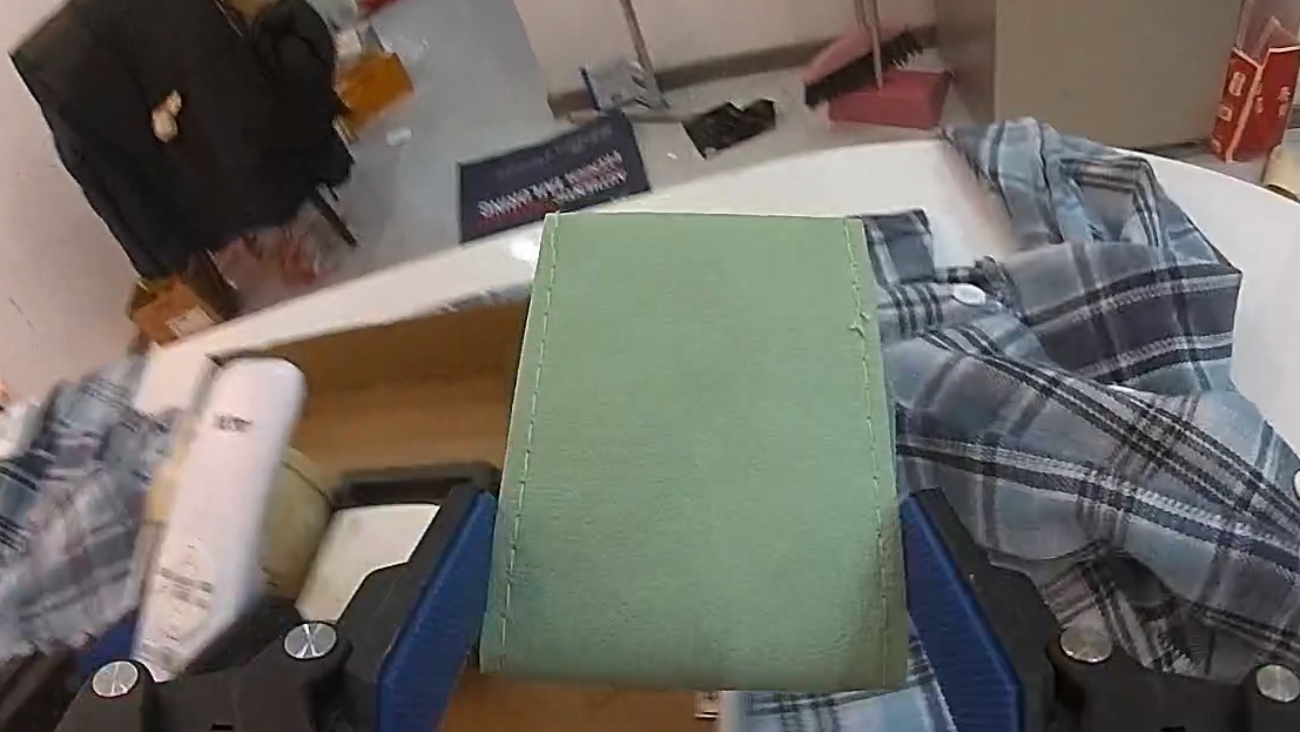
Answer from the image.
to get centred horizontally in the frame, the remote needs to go right.
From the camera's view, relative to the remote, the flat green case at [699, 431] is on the right.
